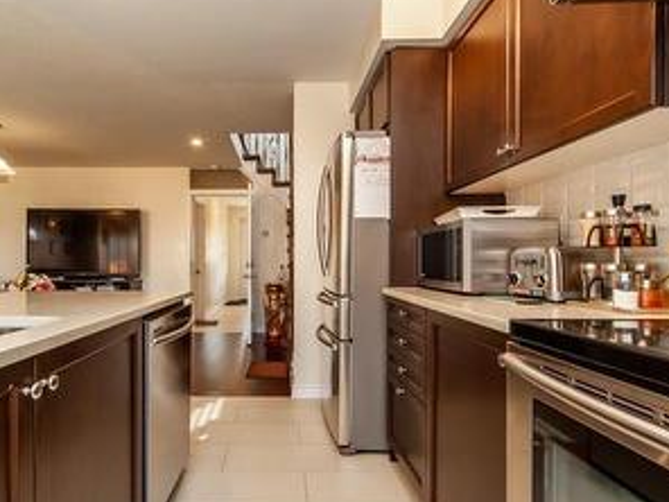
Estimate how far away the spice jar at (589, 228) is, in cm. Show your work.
Edge pixels: (589, 210), (589, 247)
True span ≈ 12.6 cm
Span in the image = 247 − 210 = 37 px
Focal length ≈ 520 px
Depth = focal length × true span / span in the image = 520 × 12.6 / 37 = 177.1 cm
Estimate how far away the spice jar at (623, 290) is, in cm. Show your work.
Edge pixels: (625, 269), (625, 310)
True span ≈ 12.0 cm
Span in the image = 310 − 269 = 41 px
Depth = focal length × true span / span in the image = 520 × 12.0 / 41 = 152.2 cm
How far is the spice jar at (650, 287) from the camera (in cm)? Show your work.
Edge pixels: (650, 269), (651, 310)
True span ≈ 11.7 cm
Span in the image = √((651 − 650)² + (310 − 269)²) = 41 px
Depth = focal length × true span / span in the image = 520 × 11.7 / 41 = 148.4 cm
